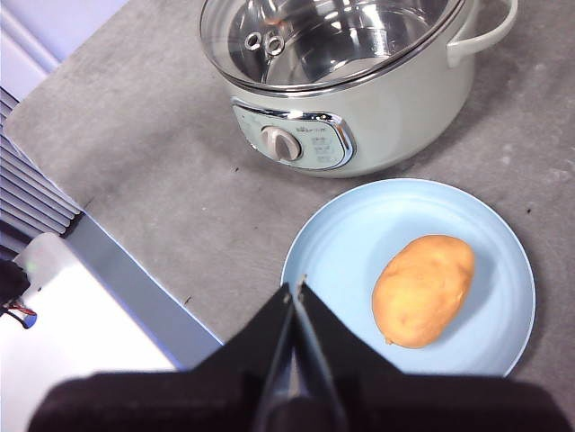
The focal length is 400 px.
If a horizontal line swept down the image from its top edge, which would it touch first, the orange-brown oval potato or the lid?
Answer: The lid.
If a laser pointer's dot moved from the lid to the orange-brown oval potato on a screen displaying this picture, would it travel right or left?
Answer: Right.
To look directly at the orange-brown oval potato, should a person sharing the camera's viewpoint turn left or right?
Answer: Right.
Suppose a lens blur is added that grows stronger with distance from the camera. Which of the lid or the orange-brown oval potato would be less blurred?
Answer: The orange-brown oval potato.
